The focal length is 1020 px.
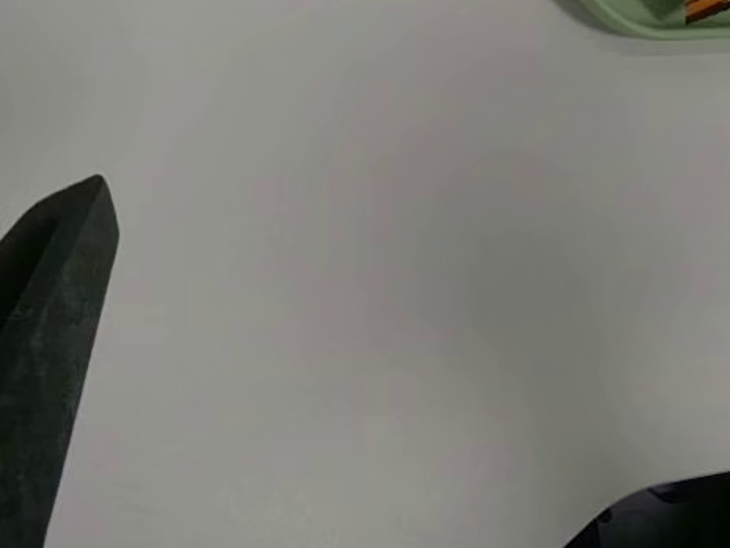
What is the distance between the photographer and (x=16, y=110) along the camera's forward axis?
0.887 feet

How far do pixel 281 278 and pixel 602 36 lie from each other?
125 mm

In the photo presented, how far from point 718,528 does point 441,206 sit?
0.246 m

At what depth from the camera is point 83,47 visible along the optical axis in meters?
0.274

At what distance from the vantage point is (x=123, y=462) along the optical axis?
11.09 inches

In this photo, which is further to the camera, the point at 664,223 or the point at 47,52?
the point at 664,223

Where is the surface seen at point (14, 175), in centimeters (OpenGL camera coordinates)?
(-9.2, 2.6, -27.1)

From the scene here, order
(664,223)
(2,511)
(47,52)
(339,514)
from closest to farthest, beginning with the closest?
(2,511) < (47,52) < (339,514) < (664,223)

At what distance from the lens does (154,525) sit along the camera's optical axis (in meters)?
0.284

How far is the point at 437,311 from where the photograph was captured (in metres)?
0.302

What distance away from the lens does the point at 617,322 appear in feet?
1.042

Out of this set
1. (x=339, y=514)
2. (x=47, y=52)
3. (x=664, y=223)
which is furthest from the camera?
(x=664, y=223)

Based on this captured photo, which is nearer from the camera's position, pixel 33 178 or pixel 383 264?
pixel 33 178

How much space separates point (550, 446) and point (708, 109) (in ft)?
0.395

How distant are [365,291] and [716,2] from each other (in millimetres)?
139

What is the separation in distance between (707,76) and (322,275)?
14.2 centimetres

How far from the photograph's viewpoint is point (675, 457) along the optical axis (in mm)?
325

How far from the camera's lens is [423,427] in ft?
0.993

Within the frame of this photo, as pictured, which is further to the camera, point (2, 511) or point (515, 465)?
point (515, 465)

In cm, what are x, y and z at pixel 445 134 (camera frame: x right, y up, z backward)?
(2.4, 4.2, -30.0)

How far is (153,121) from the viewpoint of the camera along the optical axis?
0.916 feet

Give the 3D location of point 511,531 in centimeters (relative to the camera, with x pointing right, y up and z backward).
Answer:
(4.5, -7.9, -31.2)

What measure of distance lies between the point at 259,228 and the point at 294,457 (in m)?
0.066
